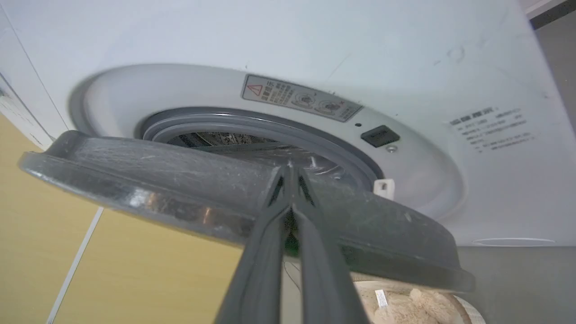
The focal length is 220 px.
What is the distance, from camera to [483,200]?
0.699ft

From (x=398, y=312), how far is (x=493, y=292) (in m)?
0.19

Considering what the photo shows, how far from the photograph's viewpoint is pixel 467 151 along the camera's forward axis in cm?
14.3

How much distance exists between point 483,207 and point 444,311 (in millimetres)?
253

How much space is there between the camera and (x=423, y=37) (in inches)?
3.23

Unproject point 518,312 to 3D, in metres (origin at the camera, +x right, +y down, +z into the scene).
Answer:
(0.420, 0.279, 0.368)

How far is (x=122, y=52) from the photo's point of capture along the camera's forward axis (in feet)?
0.39

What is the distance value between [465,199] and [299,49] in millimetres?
228

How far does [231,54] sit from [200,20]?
0.02 meters

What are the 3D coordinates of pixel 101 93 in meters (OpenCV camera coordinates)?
(-0.156, -0.056, 0.181)

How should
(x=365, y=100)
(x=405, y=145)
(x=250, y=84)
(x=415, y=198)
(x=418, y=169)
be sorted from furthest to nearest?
1. (x=415, y=198)
2. (x=418, y=169)
3. (x=405, y=145)
4. (x=250, y=84)
5. (x=365, y=100)

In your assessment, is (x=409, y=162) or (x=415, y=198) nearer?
(x=409, y=162)

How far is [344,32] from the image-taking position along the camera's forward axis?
0.09m

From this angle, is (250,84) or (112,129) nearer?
(250,84)

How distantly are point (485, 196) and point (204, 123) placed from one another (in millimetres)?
269

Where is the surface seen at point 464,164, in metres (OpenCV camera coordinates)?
(0.129, 0.003, 0.158)

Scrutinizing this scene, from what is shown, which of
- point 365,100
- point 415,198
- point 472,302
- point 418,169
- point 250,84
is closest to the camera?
point 365,100

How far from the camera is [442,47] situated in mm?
84

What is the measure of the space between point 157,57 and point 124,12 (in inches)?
0.93

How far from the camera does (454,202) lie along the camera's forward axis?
230mm

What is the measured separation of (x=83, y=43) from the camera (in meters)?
0.12

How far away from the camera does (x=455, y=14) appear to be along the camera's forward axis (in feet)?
0.24

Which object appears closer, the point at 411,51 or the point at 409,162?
the point at 411,51
